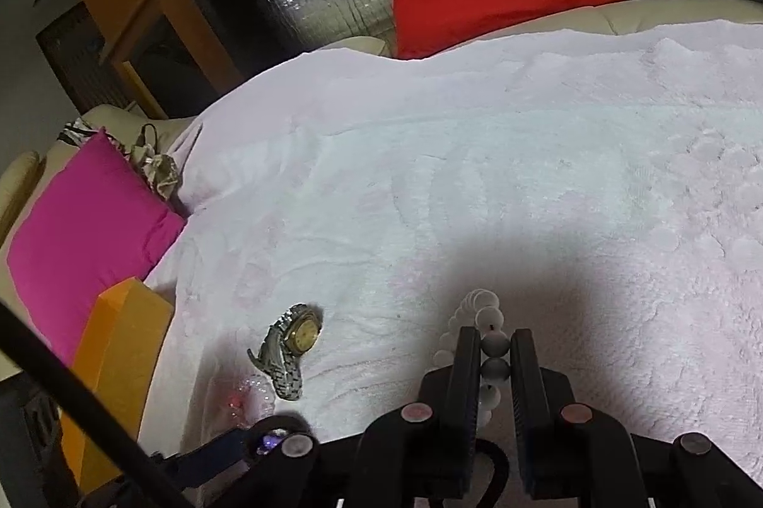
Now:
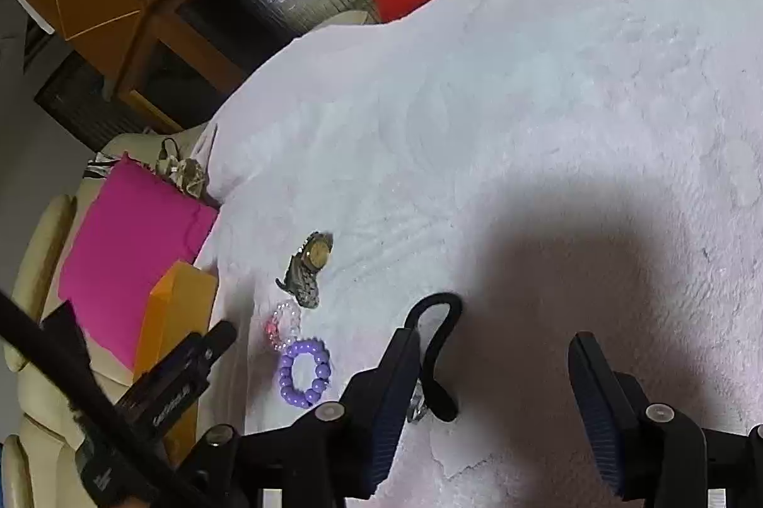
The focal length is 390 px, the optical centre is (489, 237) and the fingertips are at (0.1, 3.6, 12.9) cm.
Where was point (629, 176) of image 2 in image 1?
[707, 326]
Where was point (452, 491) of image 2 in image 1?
out of view
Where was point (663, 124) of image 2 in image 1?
[745, 270]
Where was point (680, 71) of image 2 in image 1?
out of view
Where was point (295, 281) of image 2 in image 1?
[273, 361]
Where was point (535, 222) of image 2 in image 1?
[599, 368]
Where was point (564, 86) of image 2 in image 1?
[637, 199]
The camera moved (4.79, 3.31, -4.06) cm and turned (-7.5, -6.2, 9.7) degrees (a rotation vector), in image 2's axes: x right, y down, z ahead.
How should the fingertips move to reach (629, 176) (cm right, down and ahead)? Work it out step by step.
Same point in image 1: (707, 326)
Lens distortion: too large to triangulate
Estimated depth ≈ 17.8 cm
Right of the camera ≈ 6.8 cm
Down from the camera ≈ -3.0 cm
From the fingertips = (right, down, depth) − fingertips = (6.8, -3.0, 17.8) − (0.1, 3.6, 12.9) = (6.7, -6.6, 4.9) cm
If I closed now, would that point be between the fingertips? no
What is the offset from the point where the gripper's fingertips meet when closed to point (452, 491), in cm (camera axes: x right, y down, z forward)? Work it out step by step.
Same point in image 1: out of view, so can't triangulate
Estimated depth ≈ 14.6 cm
Right of the camera ≈ -1.7 cm
Down from the camera ≈ 11.3 cm
From the fingertips = (right, down, depth) − fingertips = (-1.7, 11.3, 14.6) − (0.1, 3.6, 12.9) = (-1.8, 7.7, 1.7) cm
If I closed now, would that point be between the fingertips? no
